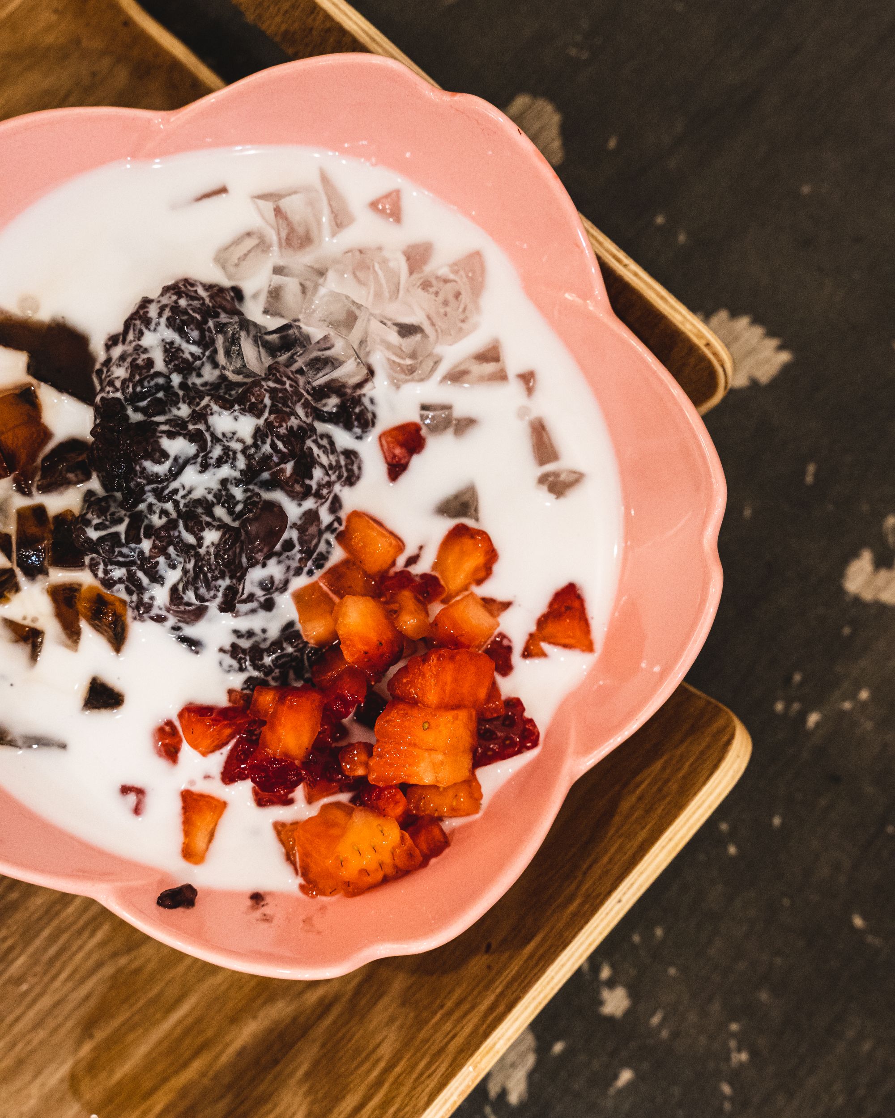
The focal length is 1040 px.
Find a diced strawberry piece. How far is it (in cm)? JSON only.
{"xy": [350, 850], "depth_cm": 23.5}
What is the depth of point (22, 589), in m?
0.244
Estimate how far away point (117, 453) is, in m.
0.227
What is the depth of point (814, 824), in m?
0.333
